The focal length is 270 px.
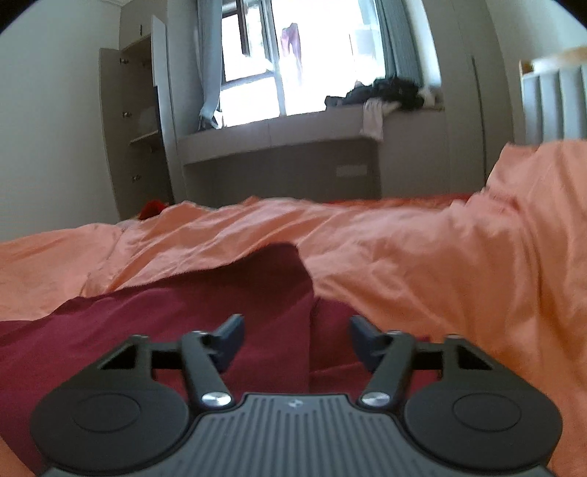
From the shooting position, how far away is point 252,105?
7.130 ft

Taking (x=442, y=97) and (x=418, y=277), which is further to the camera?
(x=442, y=97)

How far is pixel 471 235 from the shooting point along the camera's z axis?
0.285 metres

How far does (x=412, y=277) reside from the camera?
27.0 cm

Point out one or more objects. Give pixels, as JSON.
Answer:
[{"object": "cloth", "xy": [205, 312]}, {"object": "window seat", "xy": [279, 135]}]

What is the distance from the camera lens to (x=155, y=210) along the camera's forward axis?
4.070ft

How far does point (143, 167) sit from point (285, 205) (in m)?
1.944

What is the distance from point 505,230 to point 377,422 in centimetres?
33.7

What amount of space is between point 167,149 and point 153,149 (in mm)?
721

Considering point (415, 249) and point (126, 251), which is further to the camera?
point (126, 251)

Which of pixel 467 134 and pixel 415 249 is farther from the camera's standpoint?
pixel 467 134

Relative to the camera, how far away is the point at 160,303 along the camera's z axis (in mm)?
254

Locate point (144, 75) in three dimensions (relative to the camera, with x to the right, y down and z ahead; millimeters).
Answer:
(-1396, -1644, 1810)

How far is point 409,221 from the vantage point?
41.7cm

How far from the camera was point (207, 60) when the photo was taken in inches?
70.77

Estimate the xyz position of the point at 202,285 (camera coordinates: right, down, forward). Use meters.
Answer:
(-0.097, 0.032, 0.268)

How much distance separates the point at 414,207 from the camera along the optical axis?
3.237 ft

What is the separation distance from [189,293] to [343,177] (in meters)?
2.055
